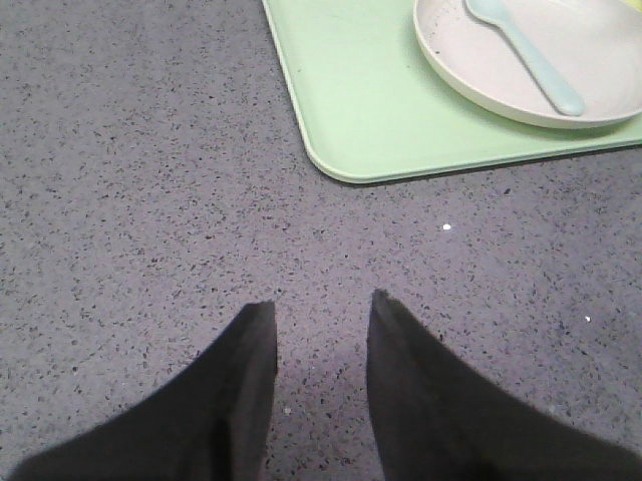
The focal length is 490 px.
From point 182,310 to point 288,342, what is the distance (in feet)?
0.192

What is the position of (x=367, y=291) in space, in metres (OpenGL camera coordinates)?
(0.026, -0.041, -0.274)

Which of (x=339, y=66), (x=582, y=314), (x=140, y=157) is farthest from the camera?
(x=339, y=66)

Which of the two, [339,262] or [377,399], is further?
[339,262]

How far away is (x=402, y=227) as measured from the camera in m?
0.300

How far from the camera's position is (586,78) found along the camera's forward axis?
0.385 meters

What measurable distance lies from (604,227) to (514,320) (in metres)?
0.097

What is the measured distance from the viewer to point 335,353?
0.253m

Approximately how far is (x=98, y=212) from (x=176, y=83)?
4.62 inches

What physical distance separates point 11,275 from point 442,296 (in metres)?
0.233

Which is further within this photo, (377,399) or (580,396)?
(580,396)

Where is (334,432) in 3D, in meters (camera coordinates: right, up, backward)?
(0.006, -0.100, -0.232)

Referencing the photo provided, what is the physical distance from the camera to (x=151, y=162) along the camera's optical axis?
0.312 metres

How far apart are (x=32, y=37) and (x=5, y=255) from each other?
191 mm

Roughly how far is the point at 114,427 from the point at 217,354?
0.080ft

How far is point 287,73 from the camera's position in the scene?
0.348m

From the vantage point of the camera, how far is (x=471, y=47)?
39.8 centimetres

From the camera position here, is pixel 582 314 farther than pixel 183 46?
No

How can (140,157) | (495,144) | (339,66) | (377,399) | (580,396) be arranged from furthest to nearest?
1. (339,66)
2. (495,144)
3. (140,157)
4. (580,396)
5. (377,399)

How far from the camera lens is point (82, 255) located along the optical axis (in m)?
0.272

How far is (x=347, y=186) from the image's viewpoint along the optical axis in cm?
31.4

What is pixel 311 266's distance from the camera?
0.280 meters

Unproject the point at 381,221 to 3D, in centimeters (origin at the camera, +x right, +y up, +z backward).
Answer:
(3.7, -0.2, -30.1)
